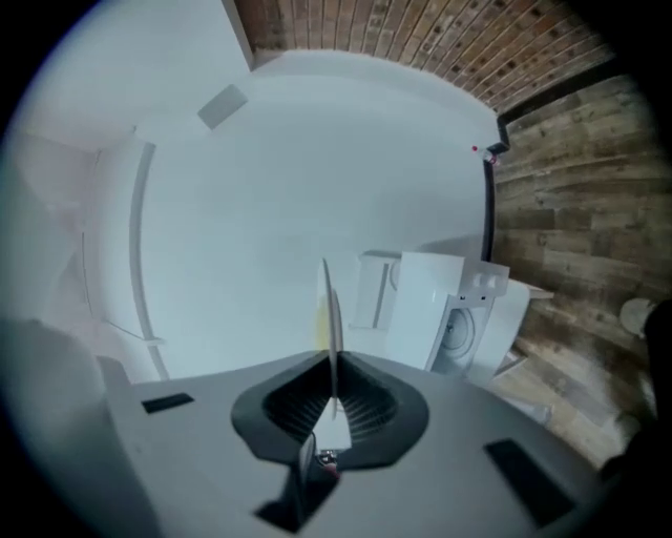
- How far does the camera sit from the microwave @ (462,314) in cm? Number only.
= 49.0
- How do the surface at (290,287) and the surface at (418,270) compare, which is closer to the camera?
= surface at (418,270)
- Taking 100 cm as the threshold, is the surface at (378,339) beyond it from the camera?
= No.
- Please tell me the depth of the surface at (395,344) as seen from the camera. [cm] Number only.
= 59.2
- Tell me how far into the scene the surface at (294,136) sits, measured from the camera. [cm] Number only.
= 54.5
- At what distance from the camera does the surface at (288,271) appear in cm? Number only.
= 64.6
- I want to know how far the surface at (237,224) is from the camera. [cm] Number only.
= 59.3
